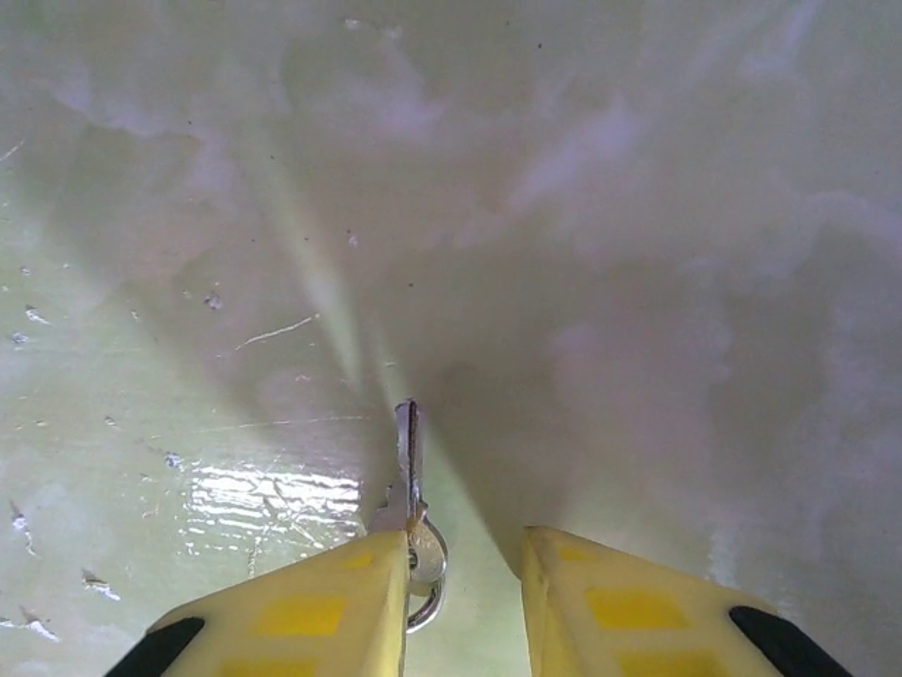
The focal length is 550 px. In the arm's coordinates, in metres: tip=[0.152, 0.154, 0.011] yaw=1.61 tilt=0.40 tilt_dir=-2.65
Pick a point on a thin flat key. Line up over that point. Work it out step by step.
Thin flat key: pixel (409, 460)
Where the gripper would land: (467, 548)
Gap right in the image ≈ -0.009 m
Gap up in the image ≈ 0.015 m
Image right, in the arm's axes = (cos(yaw), sin(yaw)) = (cos(1.61), sin(1.61)) = (-0.039, 0.999)
Image up, in the arm's axes = (-sin(yaw), cos(yaw)) = (-0.999, -0.039)
Move = gap right × image right + gap up × image up = -0.009 × (-0.039, 0.999) + 0.015 × (-0.999, -0.039) = (-0.015, -0.010) m
New position = tip + move = (0.152, 0.154) + (-0.015, -0.010) = (0.137, 0.144) m
Distance to move = √((-0.015)² + (-0.010)²) = 0.018 m
Lined up before moving (within 0.02 m)? 0.018 < 0.02, so yes
